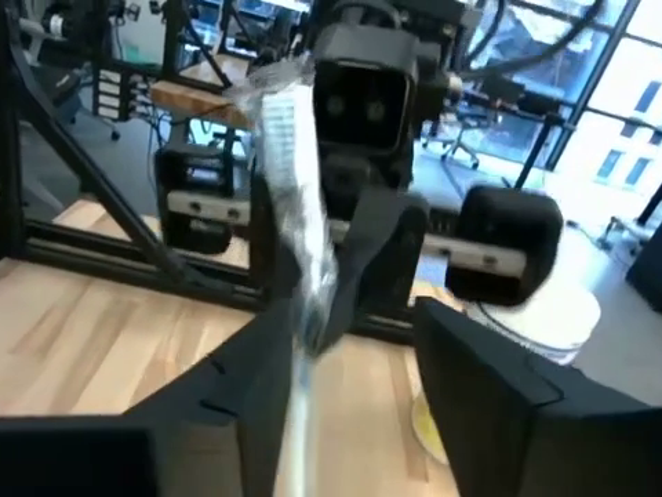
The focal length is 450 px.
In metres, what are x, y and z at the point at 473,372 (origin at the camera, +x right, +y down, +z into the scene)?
(0.024, 0.020, 0.075)

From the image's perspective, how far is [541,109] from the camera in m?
4.356

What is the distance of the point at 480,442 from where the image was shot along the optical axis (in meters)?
0.074

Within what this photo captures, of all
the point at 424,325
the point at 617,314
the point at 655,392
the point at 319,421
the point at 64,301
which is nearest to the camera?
the point at 424,325

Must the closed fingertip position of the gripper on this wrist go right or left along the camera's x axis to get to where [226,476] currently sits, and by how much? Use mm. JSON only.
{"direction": "left", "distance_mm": 21}

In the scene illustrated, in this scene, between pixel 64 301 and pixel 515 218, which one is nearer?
pixel 515 218

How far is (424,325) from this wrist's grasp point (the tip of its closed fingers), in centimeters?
1.6

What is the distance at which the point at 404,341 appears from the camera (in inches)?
24.68

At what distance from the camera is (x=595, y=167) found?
15.033 ft

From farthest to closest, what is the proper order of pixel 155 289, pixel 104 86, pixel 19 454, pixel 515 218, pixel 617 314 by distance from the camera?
pixel 617 314, pixel 104 86, pixel 155 289, pixel 515 218, pixel 19 454

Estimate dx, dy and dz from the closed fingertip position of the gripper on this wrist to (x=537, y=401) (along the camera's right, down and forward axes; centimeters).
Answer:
(2.0, 0.3, -4.9)

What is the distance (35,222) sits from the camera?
59.9 centimetres

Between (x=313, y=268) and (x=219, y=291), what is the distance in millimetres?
492

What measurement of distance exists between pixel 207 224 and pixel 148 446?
186 mm

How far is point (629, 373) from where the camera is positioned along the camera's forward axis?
221.3cm

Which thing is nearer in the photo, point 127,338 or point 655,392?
point 127,338

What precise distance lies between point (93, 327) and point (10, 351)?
0.265 feet

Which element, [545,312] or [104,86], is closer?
[545,312]

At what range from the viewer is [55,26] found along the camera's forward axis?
1286 millimetres

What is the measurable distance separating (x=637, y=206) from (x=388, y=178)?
5206 millimetres

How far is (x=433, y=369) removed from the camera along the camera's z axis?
9.3 cm

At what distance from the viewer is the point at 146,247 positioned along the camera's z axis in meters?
0.555

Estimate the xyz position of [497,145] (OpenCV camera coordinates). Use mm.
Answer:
(1630, -1011, 4441)

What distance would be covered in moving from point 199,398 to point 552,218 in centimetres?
18.3

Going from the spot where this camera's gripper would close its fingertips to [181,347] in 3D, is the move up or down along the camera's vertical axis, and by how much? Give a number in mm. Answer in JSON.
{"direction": "down", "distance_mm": 96}

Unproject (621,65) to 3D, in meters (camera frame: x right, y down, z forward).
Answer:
(2.691, -1.695, 4.184)

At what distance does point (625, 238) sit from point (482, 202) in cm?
433.1
